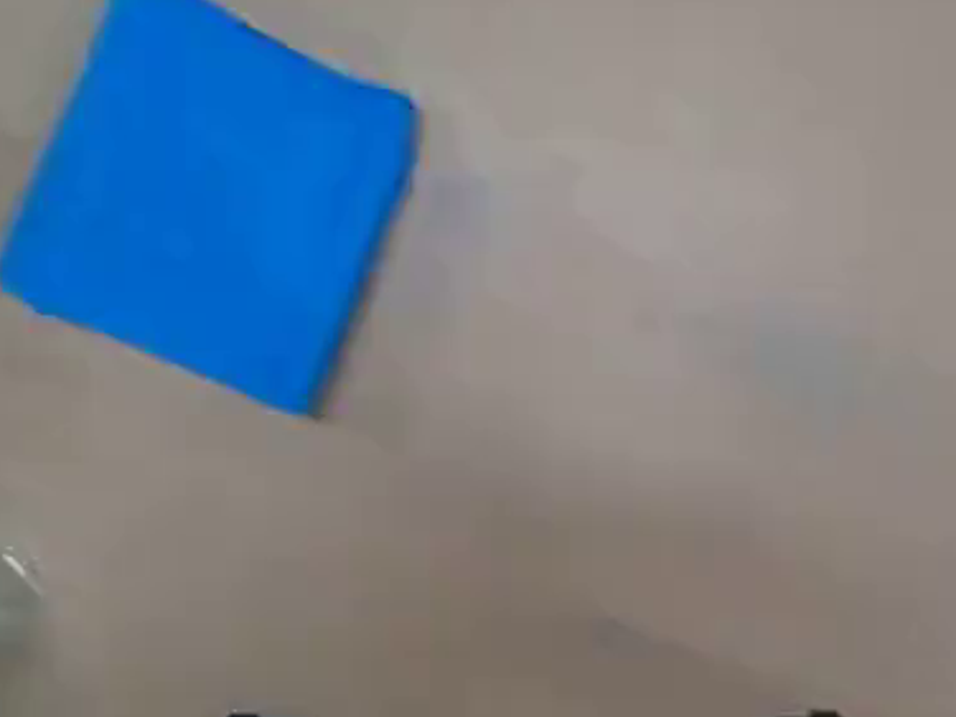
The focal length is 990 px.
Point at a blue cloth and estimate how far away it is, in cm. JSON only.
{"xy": [217, 186], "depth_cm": 52.0}
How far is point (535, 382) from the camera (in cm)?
56.5
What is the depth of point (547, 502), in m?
0.572
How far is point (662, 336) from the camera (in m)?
0.563
